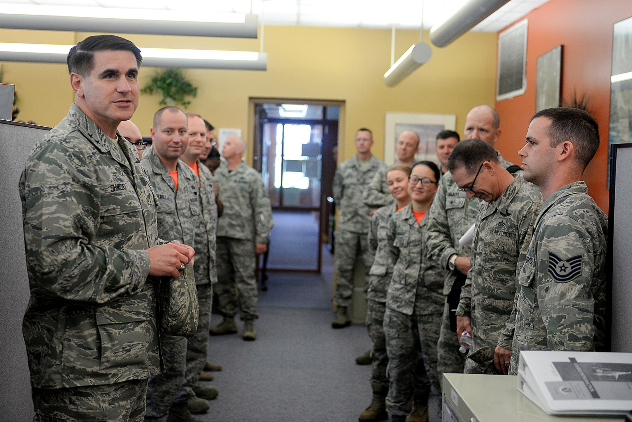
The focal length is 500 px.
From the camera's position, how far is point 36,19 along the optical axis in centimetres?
349

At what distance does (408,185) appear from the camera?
295 cm

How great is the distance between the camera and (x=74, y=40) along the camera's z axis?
5.51m

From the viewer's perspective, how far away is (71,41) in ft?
18.0

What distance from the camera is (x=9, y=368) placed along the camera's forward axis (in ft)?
5.73

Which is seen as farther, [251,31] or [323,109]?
[323,109]

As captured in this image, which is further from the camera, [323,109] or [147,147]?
[323,109]

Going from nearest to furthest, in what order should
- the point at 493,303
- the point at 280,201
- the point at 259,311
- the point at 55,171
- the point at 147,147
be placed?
the point at 55,171
the point at 493,303
the point at 147,147
the point at 259,311
the point at 280,201

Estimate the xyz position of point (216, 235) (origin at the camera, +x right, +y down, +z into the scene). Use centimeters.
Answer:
(-86, 21, 427)

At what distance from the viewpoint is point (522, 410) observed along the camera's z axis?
1.11 metres

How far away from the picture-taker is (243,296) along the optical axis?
4359mm

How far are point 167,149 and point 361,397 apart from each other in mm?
1941

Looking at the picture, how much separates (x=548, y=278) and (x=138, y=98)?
125cm

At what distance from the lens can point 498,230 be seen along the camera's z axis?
189 cm

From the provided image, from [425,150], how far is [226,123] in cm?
232

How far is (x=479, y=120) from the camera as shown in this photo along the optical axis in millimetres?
2717

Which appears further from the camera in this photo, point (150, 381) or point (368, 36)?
point (368, 36)

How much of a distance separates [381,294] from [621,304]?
1710 mm

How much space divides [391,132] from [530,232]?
13.2 feet

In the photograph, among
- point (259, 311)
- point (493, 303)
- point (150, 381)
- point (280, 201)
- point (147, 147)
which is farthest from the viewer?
point (280, 201)

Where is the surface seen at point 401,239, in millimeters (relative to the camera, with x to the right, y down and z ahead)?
(479, 158, 2766)

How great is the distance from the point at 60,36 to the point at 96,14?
2492mm

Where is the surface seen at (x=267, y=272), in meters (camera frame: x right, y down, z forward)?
(-0.70, 0.90, 7.23)
